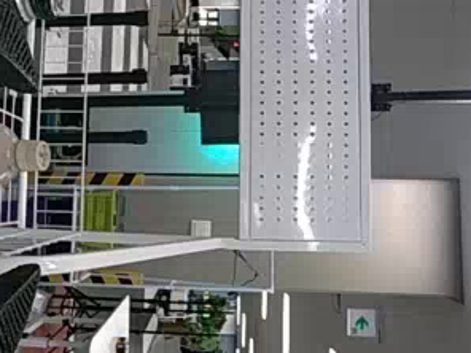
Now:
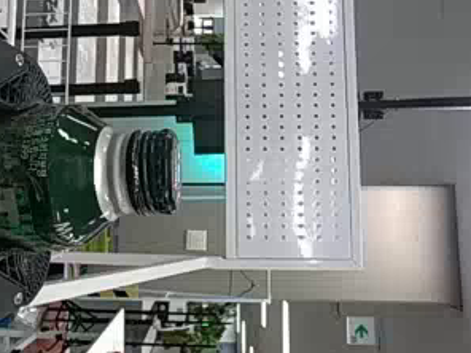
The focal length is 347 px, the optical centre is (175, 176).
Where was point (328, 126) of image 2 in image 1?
[341, 113]
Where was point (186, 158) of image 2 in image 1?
[193, 148]
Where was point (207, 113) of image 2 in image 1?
[214, 104]
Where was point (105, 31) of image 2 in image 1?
[111, 20]
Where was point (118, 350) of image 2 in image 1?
[124, 336]
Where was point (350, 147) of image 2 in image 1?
[362, 133]
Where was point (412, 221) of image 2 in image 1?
[416, 215]
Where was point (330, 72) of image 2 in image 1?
[343, 60]
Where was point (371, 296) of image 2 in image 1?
[373, 288]
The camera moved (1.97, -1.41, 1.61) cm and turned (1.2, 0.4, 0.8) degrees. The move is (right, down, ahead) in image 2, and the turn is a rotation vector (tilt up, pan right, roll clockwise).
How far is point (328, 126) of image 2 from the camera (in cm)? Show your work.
Same point in image 1: (341, 113)
Lens distortion: small
Without the rotation = (341, 113) rotated by (-1.2, -0.4, -0.8) degrees = (337, 118)
Shift in x = 337 − 328 = 9 px, too small to triangulate
Estimated depth ≈ 49.5 cm
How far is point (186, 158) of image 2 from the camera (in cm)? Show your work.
Same point in image 1: (193, 148)
Lens distortion: small
Without the rotation = (193, 148) rotated by (-1.2, -0.4, -0.8) degrees = (190, 155)
Shift in x = 190 − 186 = 4 px, too small to triangulate
Estimated depth ≈ 221.9 cm
